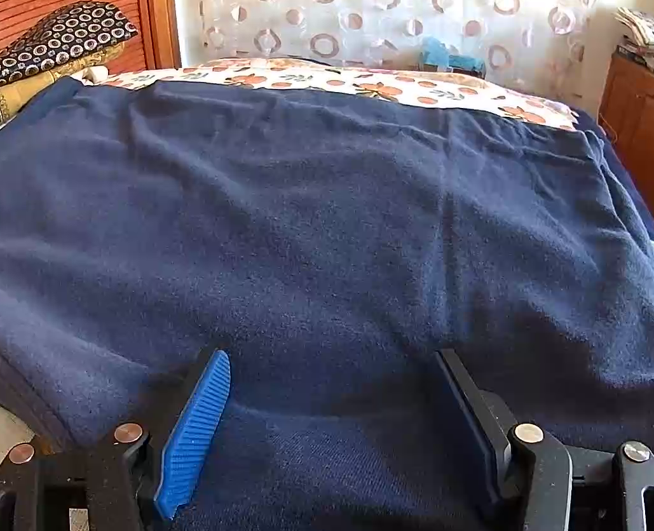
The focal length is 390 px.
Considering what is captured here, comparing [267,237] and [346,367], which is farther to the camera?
[267,237]

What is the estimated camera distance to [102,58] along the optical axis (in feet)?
1.242

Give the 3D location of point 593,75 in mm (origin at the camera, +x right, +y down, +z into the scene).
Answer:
(1363, -962, 1499)

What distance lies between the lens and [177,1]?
1.800 m

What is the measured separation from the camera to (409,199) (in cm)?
16.3

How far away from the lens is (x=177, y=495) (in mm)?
67

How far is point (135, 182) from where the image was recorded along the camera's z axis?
16.8 centimetres

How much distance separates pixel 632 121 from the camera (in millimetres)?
1287

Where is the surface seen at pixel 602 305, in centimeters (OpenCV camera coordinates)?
(10.0, 1.5, 11.8)

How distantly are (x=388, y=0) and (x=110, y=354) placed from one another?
205.3cm

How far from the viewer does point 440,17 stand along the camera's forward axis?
1609 mm

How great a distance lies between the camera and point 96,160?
182mm

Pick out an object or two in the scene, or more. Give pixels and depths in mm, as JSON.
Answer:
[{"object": "navy fleece garment", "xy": [331, 231], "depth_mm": 148}]

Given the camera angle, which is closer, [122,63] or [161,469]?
[161,469]

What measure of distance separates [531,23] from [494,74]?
1.139 feet

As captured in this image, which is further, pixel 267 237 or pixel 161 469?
pixel 267 237

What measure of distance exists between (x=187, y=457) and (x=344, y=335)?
5.9cm

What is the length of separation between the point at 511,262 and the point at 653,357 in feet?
0.221
